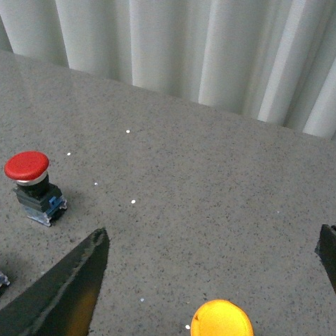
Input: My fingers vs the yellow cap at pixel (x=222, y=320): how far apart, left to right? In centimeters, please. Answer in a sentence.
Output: Seen from the wrist camera, the yellow cap at pixel (x=222, y=320) is offset from the fingertips by 1.7 centimeters right.
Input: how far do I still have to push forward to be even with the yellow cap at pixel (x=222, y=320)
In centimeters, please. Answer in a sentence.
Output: Along where the gripper points, the separation between its tips and the yellow cap at pixel (x=222, y=320) is 2.9 centimeters.
